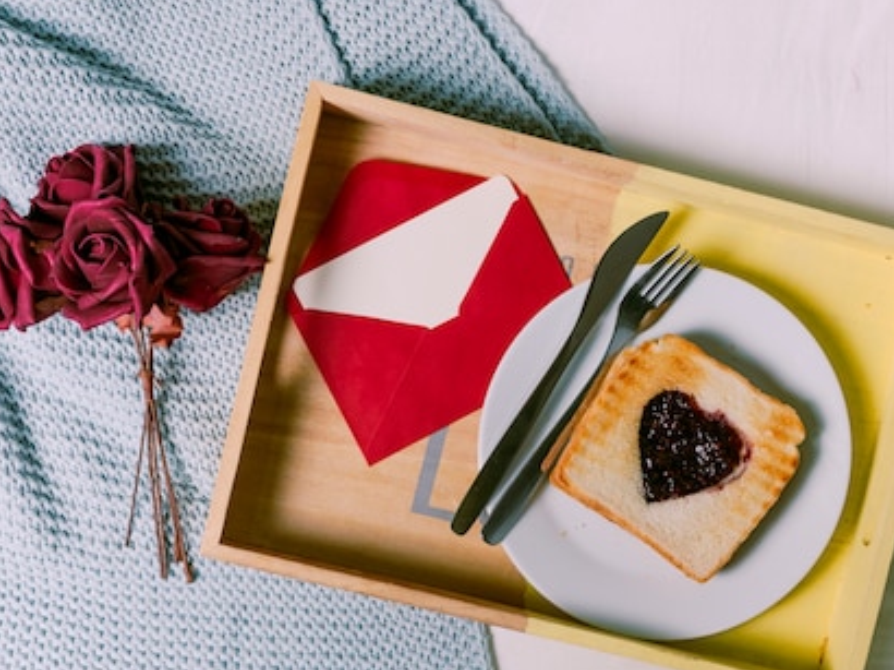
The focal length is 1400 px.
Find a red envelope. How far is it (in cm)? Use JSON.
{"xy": [411, 295], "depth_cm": 82.7}
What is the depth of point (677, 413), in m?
0.800
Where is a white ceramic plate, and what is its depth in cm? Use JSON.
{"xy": [620, 557], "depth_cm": 81.6}
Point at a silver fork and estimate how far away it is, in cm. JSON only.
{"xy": [620, 337], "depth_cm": 81.1}
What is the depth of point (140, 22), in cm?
86.5
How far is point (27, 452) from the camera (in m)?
0.880
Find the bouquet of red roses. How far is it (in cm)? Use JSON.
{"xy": [114, 280], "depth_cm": 75.5}
